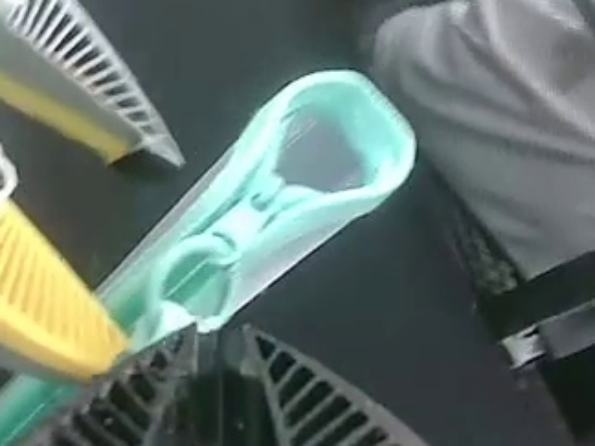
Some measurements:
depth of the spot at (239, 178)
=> 17.4 centimetres
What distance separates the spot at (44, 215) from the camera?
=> 38.5 centimetres
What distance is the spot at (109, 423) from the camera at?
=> 10.3 centimetres
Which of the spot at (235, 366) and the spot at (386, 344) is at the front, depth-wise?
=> the spot at (235, 366)
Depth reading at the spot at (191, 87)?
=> 47.1 centimetres
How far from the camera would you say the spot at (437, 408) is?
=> 47.7 centimetres
